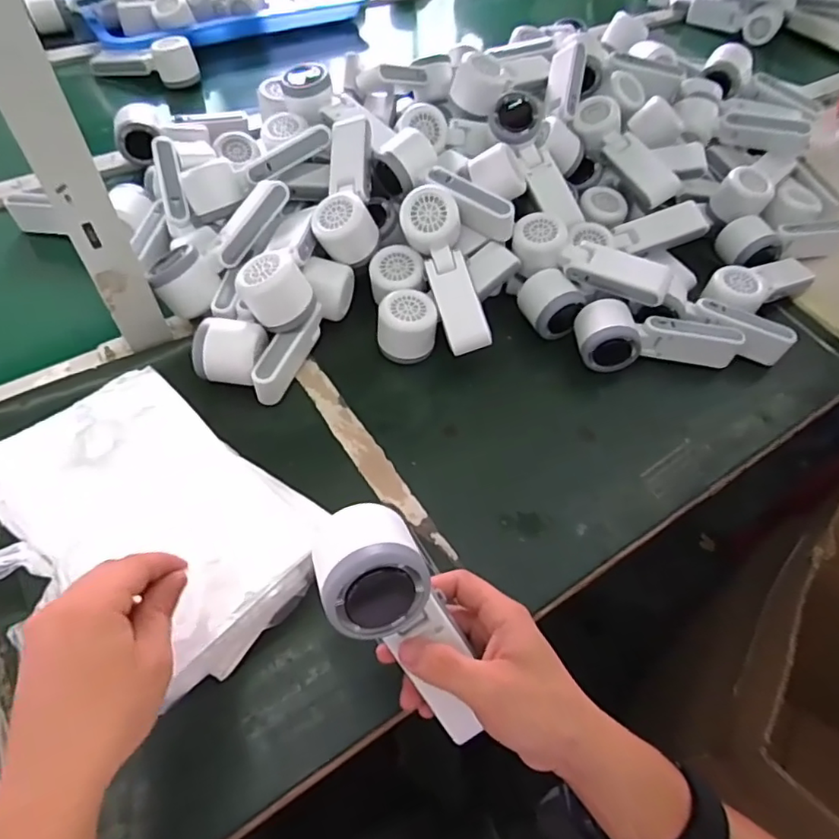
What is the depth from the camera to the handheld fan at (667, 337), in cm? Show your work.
Edges: (575, 341), (744, 335)
True size parallel to the image plane ≈ 17.4 cm
Size in pixels = sqrt((744 - 575)^2 + (341 - 335)^2) = 169 px
Focal length ≈ 580 px
Distance from the camera = focal length * true size / size in pixels = 580 * 17.4 / 169 = 59.7 cm
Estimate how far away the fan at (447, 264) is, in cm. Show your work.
Edges: (420, 186), (474, 351)
True size parallel to the image plane ≈ 17.1 cm
Size in pixels = sqrt((474 - 420)^2 + (351 - 186)^2) = 174 px
Distance from the camera = focal length * true size / size in pixels = 580 * 17.1 / 174 = 57.0 cm
